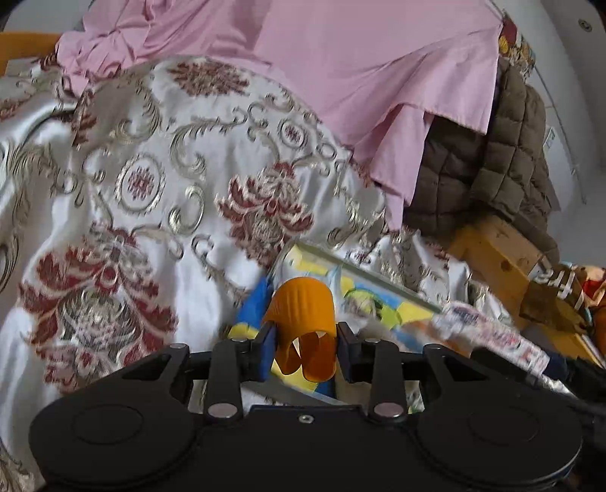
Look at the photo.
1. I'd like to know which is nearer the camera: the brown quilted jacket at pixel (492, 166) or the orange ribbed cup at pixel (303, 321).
The orange ribbed cup.
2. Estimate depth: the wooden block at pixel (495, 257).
58.4cm.
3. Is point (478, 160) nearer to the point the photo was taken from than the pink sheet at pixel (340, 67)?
Yes.
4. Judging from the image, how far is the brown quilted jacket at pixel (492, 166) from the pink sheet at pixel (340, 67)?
55.9cm.
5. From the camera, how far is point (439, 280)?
52.4cm.
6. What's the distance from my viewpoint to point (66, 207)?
21.7cm.
